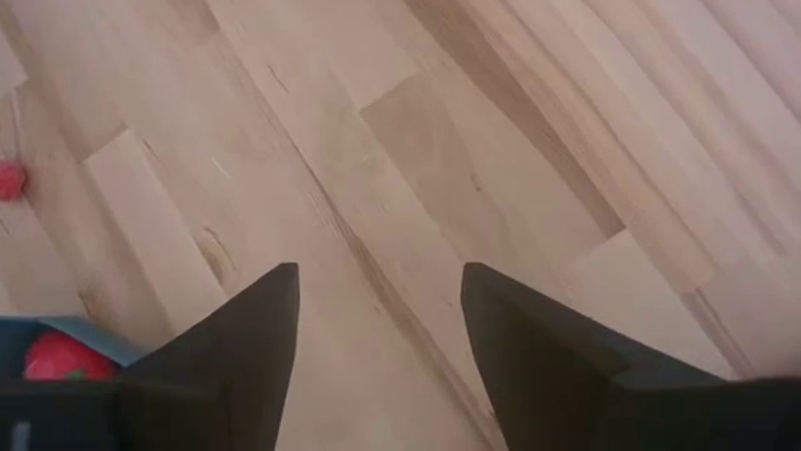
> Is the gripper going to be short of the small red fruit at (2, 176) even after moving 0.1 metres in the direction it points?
Yes
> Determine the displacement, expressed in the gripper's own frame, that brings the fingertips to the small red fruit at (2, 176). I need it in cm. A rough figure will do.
Using the gripper's own axes, the move from the fingertips to the small red fruit at (2, 176) is 25 centimetres left, 4 centimetres down and 21 centimetres forward.
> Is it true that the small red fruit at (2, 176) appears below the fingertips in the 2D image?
No.
